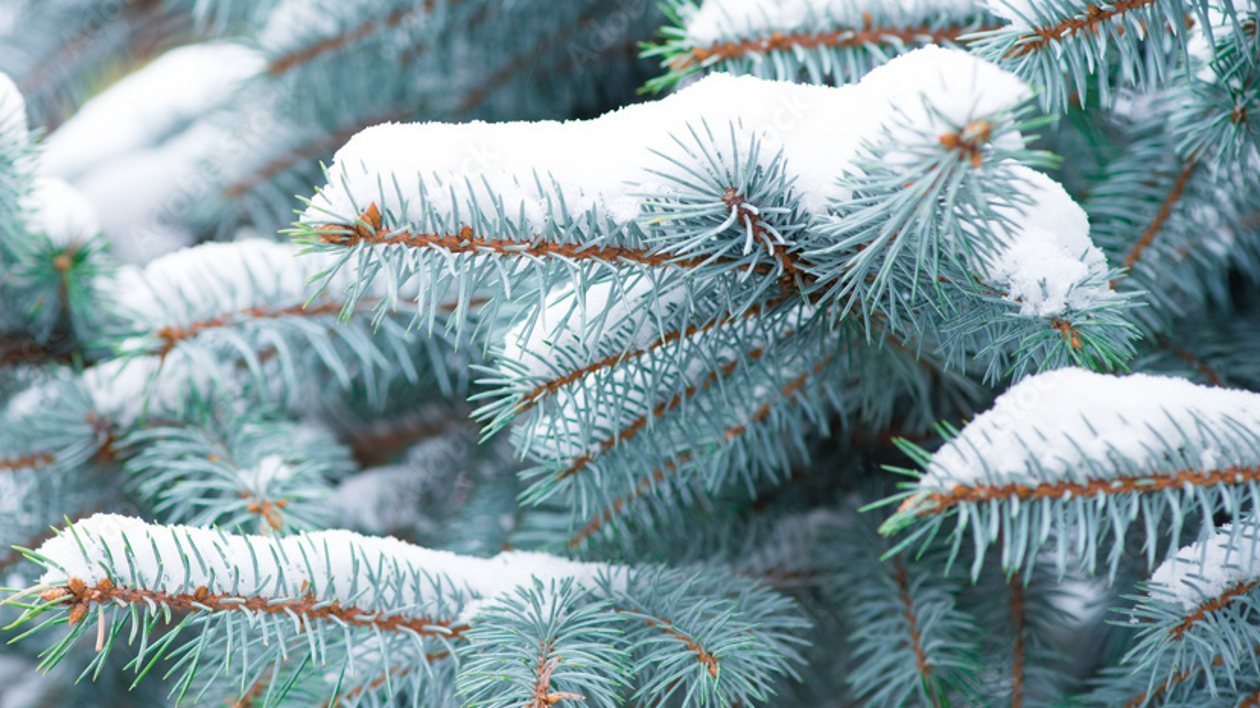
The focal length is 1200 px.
Along the camera's viewing axis, the snowy conifer sprig seen at (725,270) is forty-five centimetres out.
The camera sees the snow-laden tip of branch seen at (632,169) at a depth of forty-five centimetres.
The distance separating the snowy conifer sprig seen at (725,270) and the snow-laden tip of branch seen at (632,169) is roughly five centimetres.
The depth at the point at (1222,5) is forty-eight centimetres.
